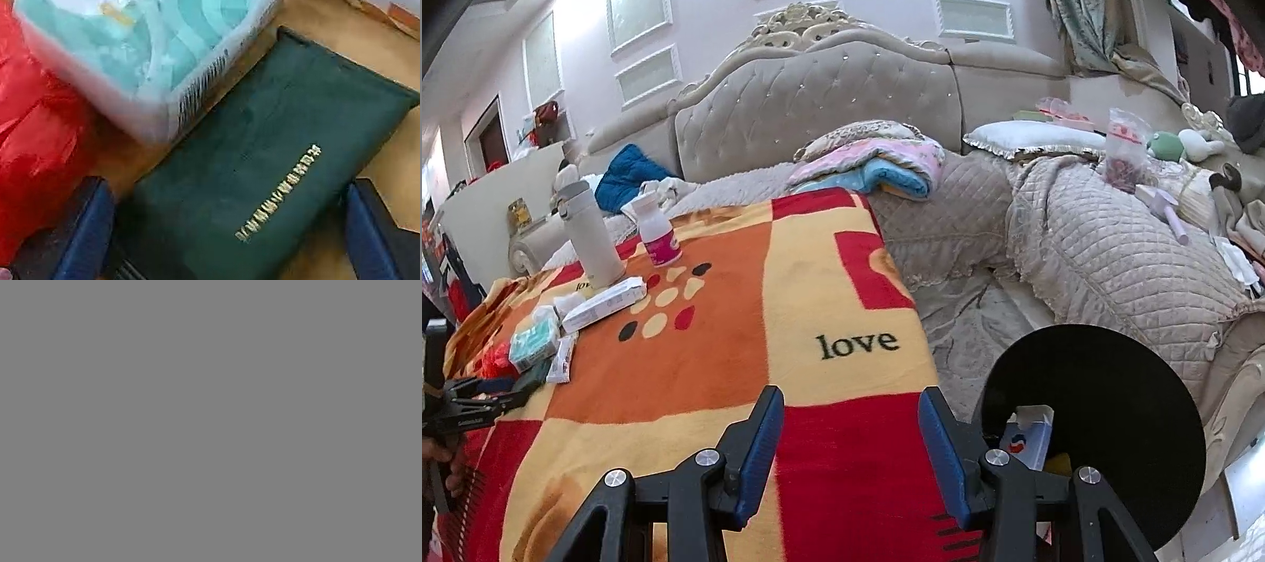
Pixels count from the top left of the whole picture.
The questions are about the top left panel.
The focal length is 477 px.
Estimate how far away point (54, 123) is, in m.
0.100
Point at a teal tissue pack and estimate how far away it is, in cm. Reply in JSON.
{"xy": [154, 19], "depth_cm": 12.4}
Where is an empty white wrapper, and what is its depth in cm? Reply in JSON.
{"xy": [417, 4], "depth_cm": 14.8}
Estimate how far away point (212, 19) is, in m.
0.130
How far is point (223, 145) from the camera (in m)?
0.126
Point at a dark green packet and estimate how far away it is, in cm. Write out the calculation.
Location: (256, 196)
Opposite edges: (185, 136), (313, 230)
Apparent span = √((313 − 185)² + (230 − 136)²) = 159 px
Actual span ≈ 4.2 cm
Depth = focal length × actual span / apparent span = 477 × 4.2 / 159 = 12.6 cm
